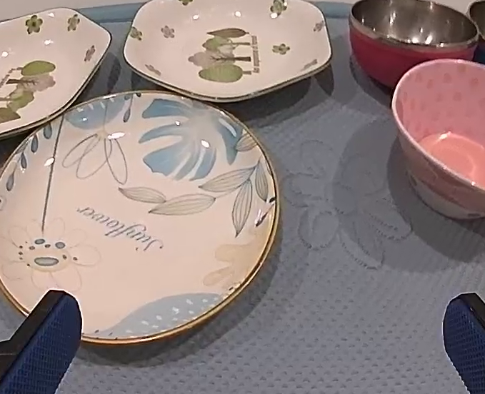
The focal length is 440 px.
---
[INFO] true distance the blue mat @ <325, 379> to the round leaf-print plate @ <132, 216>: 16 centimetres.
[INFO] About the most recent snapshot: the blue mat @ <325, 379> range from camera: 24 centimetres.
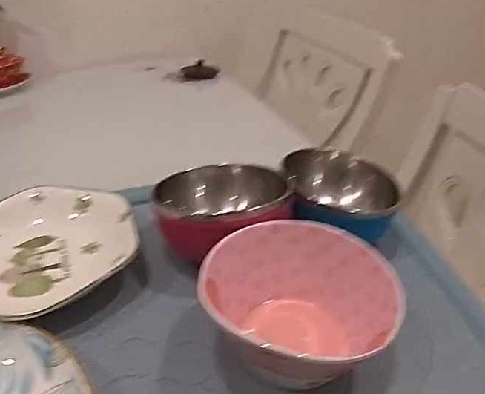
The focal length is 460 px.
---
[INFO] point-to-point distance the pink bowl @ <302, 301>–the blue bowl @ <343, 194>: 14 centimetres.
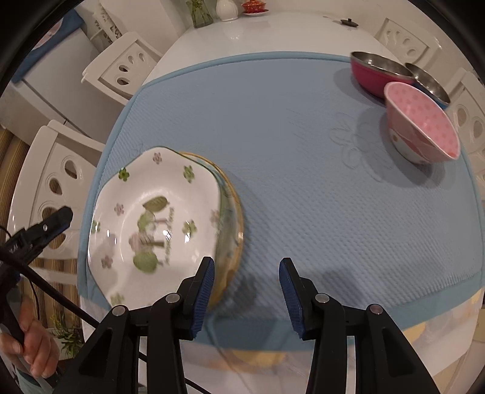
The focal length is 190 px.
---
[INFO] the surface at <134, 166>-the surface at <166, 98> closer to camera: The surface at <134, 166>.
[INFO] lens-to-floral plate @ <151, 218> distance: 19 centimetres.
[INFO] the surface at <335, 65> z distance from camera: 24 centimetres.
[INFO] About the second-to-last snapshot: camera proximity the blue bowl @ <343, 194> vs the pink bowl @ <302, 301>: The pink bowl.
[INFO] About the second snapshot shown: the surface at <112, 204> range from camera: 42 centimetres.
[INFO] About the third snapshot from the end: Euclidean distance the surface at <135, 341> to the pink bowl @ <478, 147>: 30 centimetres.
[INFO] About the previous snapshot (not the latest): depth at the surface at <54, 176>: 53 centimetres.
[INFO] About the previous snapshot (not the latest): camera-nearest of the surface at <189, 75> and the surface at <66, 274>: The surface at <66, 274>.
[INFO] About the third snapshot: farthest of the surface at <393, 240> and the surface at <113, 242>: The surface at <113, 242>.
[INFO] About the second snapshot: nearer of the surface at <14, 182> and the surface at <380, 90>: The surface at <14, 182>.
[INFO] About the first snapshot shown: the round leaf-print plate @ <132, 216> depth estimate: 29 centimetres.
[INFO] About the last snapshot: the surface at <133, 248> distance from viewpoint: 19 centimetres.
